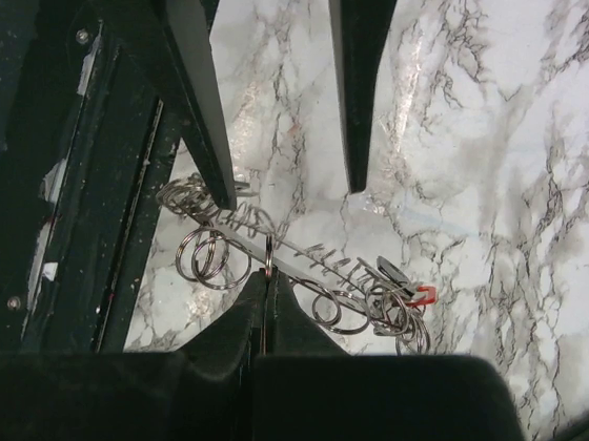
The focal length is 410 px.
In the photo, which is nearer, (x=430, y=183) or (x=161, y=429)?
(x=161, y=429)

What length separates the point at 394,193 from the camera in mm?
335

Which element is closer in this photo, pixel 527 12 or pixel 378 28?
pixel 378 28

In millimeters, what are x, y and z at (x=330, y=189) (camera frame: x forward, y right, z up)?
(339, 29, 25)

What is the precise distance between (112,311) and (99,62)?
0.707 ft

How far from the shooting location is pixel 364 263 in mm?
335

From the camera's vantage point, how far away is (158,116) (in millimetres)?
355

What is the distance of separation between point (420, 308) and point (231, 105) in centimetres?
22.7

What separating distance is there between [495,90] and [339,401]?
358 mm

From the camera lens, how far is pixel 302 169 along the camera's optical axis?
341 mm

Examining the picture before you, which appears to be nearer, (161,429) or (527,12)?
(161,429)

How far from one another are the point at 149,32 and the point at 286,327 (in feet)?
0.25

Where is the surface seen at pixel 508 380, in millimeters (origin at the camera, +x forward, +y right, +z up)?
(326, 170, -128)

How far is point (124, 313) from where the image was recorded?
0.35 metres

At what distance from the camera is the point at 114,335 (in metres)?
0.35

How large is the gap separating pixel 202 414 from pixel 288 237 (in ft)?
0.96

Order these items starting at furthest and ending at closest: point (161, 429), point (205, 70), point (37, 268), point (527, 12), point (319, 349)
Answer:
1. point (37, 268)
2. point (527, 12)
3. point (205, 70)
4. point (319, 349)
5. point (161, 429)

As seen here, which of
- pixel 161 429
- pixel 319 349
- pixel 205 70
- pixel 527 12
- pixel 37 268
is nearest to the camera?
pixel 161 429

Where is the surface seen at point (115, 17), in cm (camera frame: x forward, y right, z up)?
(9.5, -4.1, 4.7)

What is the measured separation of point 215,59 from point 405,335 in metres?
0.28

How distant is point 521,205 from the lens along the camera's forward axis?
1.077 ft

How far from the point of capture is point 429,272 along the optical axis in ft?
1.09

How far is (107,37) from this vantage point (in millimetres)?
353
